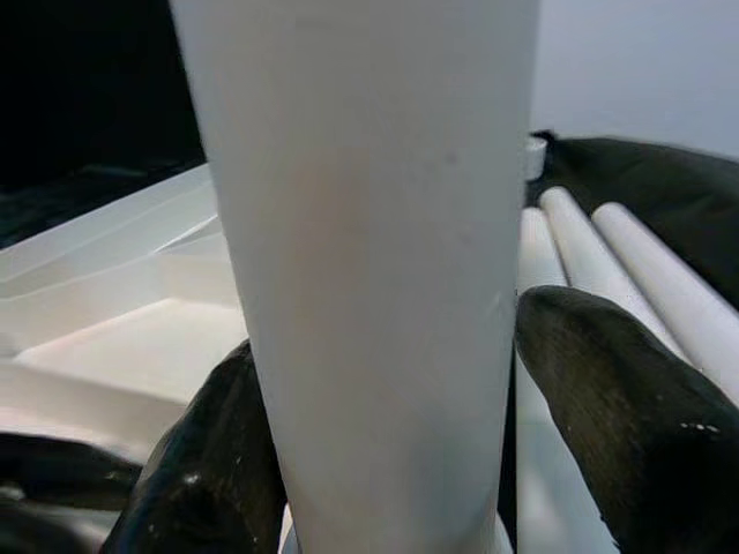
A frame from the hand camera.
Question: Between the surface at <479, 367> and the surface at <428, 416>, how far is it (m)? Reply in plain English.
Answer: Measured point to point, the surface at <428, 416> and the surface at <479, 367> are 0.009 metres apart.

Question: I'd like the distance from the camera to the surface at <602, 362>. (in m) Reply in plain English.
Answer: By my estimate, the surface at <602, 362> is 0.067 metres from the camera.

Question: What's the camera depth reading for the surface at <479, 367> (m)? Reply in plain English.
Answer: Looking through the camera, the surface at <479, 367> is about 0.062 metres away.

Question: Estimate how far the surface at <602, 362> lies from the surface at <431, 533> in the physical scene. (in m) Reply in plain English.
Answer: The Euclidean distance from the surface at <431, 533> to the surface at <602, 362> measures 0.036 metres.

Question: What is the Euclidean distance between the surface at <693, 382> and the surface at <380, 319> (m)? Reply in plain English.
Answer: In the real scene, the surface at <693, 382> and the surface at <380, 319> are separated by 0.042 metres, point to point.

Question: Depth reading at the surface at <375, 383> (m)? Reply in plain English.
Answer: The camera sees the surface at <375, 383> at a depth of 0.058 metres.

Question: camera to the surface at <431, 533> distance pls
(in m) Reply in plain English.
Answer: Along the camera's viewing axis, the surface at <431, 533> is 0.070 metres out.

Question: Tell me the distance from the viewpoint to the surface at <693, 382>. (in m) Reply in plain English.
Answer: The surface at <693, 382> is at a depth of 0.061 metres.

